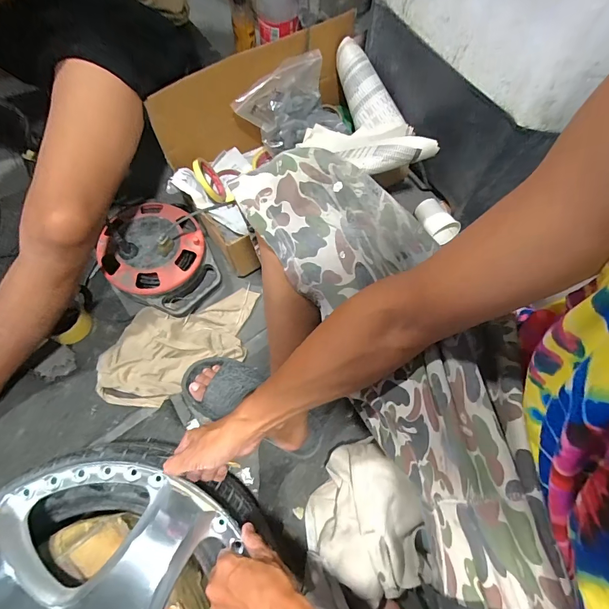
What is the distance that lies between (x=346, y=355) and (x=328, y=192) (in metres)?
0.164

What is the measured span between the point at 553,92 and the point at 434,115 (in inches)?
8.22

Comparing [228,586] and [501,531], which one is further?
[228,586]

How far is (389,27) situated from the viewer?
2.189ft

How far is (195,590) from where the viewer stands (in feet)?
1.589

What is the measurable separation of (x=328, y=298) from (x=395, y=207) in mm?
121

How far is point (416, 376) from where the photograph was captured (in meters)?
0.383

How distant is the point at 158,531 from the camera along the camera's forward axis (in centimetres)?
50.1

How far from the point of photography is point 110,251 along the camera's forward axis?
0.709m

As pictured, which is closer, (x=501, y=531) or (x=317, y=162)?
(x=501, y=531)

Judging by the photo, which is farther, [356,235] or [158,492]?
[158,492]

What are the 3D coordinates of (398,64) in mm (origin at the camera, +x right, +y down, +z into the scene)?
(174, -445, 675)

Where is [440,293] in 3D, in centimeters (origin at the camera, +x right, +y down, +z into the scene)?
(10.3, -0.9, 27.7)

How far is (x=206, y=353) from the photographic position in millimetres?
722

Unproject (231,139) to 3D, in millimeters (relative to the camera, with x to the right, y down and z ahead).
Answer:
(-165, -374, 825)

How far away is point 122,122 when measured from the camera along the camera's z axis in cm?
56.7

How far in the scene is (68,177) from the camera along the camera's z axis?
0.510 meters

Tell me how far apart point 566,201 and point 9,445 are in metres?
0.892

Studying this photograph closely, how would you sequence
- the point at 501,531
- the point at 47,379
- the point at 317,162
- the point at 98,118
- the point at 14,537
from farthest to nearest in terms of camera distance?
the point at 47,379
the point at 98,118
the point at 14,537
the point at 317,162
the point at 501,531

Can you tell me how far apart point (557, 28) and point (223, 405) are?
70.0cm

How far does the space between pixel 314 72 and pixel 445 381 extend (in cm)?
69.0

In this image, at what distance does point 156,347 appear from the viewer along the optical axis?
70.4cm

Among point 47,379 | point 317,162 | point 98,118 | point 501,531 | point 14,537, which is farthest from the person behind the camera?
point 47,379
